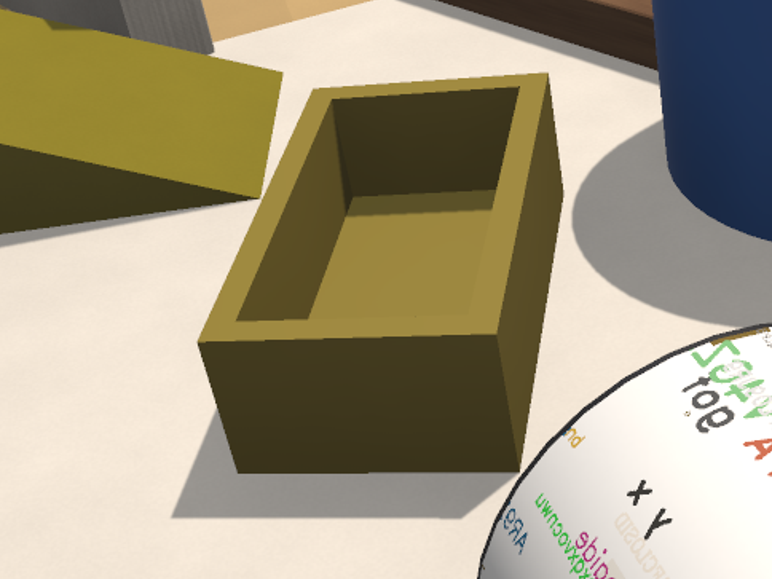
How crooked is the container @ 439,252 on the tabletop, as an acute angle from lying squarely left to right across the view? Around 79°.
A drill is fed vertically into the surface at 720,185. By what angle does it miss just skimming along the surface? Around 1°.
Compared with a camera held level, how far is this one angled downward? Around 34°.
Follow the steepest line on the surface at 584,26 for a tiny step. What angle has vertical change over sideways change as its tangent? Around 90°.
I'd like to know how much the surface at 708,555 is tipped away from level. Around 24°.
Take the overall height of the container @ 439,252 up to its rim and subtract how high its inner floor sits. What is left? Around 2.4 cm.
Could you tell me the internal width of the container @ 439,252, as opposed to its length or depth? Around 4.0 cm.
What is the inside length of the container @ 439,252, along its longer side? Around 7.7 cm.
